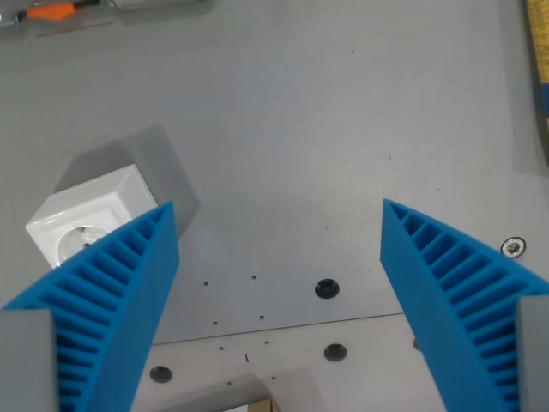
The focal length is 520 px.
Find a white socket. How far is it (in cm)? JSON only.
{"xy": [90, 210], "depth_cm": 30.4}
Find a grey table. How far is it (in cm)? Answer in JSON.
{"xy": [282, 129], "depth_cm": 33.3}
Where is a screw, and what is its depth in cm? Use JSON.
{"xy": [512, 247], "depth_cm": 37.4}
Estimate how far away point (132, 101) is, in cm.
32.4
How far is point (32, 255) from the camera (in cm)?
37.1
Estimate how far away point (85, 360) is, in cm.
9.5
